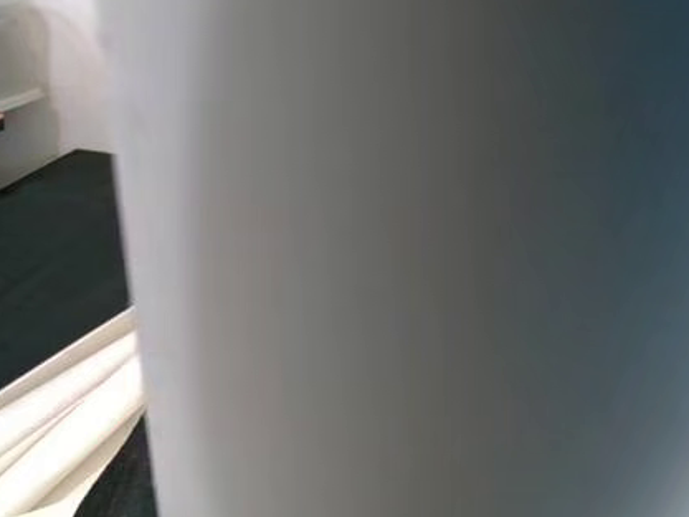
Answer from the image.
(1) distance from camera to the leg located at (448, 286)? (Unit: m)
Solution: 0.049
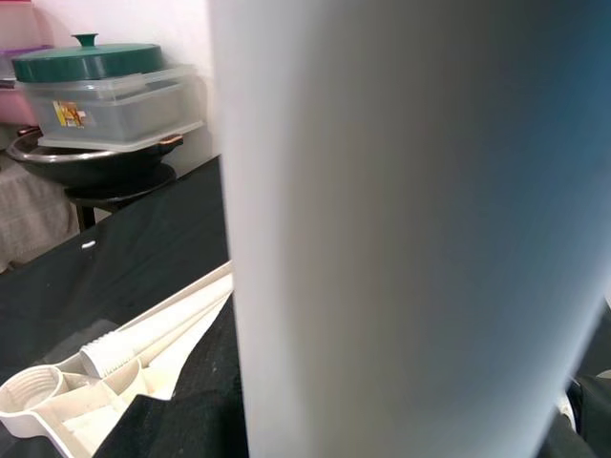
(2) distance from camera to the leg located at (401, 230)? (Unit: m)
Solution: 0.053
